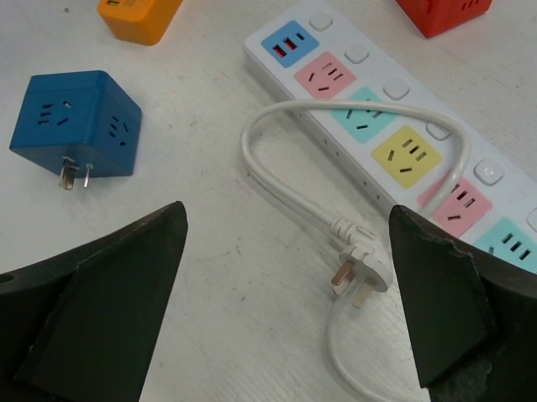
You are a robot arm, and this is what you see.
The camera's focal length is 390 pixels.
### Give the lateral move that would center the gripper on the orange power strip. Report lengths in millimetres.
Left 135 mm

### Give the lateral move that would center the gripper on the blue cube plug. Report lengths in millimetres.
Left 144 mm

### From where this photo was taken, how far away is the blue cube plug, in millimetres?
254 mm

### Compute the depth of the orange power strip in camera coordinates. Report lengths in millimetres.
330 mm

